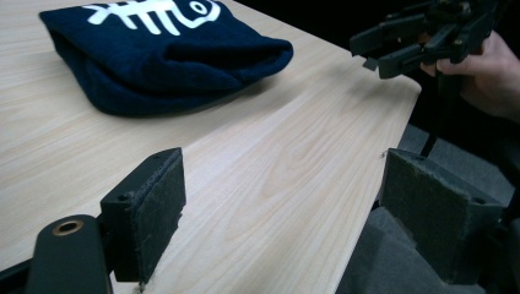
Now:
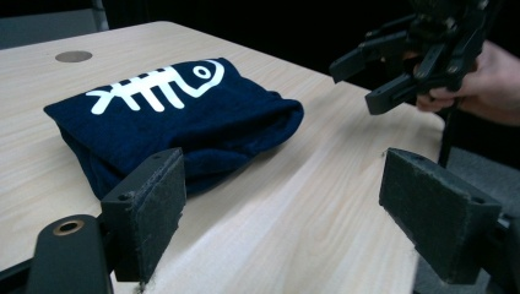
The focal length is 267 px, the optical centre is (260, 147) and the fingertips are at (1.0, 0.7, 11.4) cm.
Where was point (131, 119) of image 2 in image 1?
[128, 35]
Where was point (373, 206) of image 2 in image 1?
[348, 140]
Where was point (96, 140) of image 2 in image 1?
[93, 44]
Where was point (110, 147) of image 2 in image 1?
[108, 52]
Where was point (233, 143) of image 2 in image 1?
[225, 68]
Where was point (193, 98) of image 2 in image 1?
[188, 28]
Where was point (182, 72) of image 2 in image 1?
[179, 4]
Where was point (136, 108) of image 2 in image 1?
[133, 27]
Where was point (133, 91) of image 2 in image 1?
[130, 12]
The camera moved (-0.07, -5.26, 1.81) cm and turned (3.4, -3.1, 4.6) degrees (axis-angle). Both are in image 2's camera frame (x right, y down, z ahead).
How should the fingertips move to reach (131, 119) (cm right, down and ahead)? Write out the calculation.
Match in image 1: (128, 35)
Lens distortion: small
Without the rotation = (128, 35) rotated by (-3.4, 3.1, -4.6) degrees = (141, 65)
Parallax in y = 65 - 119 = -54 px
Pixels from centre = 65 - 147 = -82 px
Depth = (focal length · move down - pixels from centre · move ahead) / parallax = (267 · (-5.26) - (-82) · 1.81) / (-54) = (-1404.42 - (-148.42)) / (-54) = -1256 / (-54) = 23.3 cm
Right of the camera = (x - centre x) · depth / focal length = (131 - 260) · 23.3 / 267 = -11.3 cm
Down from the camera = (y - centre y) · depth / focal length = (119 - 147) · 23.3 / 267 = -2.4 cm
From the fingertips = (right, down, depth) - fingertips = (-11.3, -2.4, 23.3) - (1.0, 0.7, 11.4) = (-12.3, -3.1, 11.9) cm
Would closing now pinch that exact spot? no
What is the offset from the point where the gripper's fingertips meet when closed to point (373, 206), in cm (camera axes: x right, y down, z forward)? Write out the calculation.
Match in image 1: (348, 140)
Lens distortion: small
Without the rotation = (348, 140) rotated by (-3.4, 3.1, -4.6) degrees = (364, 148)
Parallax in y = 148 - 206 = -58 px
Pixels from centre = 148 - 147 = 1 px
Depth = (focal length · move down - pixels from centre · move ahead) / parallax = (267 · (-5.26) - 1 · 1.81) / (-58) = (-1404.42 - 1.81) / (-58) = -1406.23 / (-58) = 24.2 cm
Right of the camera = (x - centre x) · depth / focal length = (373 - 260) · 24.2 / 267 = 10.2 cm
Down from the camera = (y - centre y) · depth / focal length = (206 - 147) · 24.2 / 267 = 5.3 cm
From the fingertips = (right, down, depth) - fingertips = (10.2, 5.3, 24.2) - (1.0, 0.7, 11.4) = (9.2, 4.6, 12.8) cm
Would closing now pinch that exact spot? no
